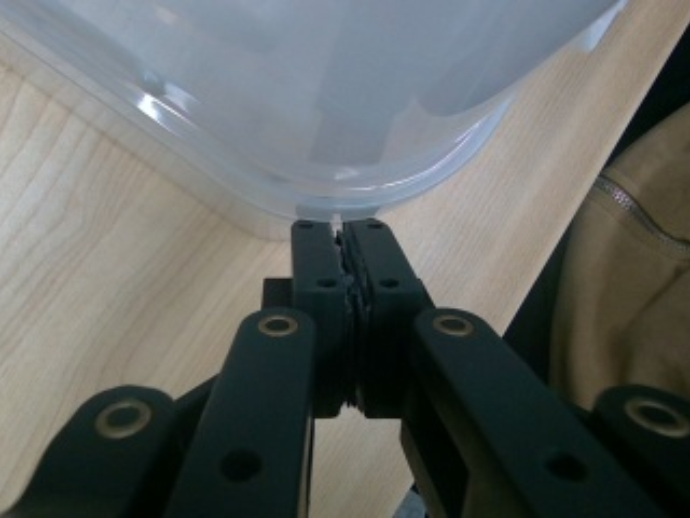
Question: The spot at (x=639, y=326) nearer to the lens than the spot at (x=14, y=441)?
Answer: nope

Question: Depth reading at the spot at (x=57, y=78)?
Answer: approx. 18.8 cm

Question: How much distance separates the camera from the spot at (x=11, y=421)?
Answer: approx. 17.8 cm

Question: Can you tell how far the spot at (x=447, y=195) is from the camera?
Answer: approx. 22.6 cm

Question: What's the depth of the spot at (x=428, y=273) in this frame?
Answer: approx. 22.2 cm

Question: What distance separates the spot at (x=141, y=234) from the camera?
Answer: approx. 19.3 cm

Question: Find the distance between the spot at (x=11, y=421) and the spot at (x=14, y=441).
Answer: approx. 0.8 cm

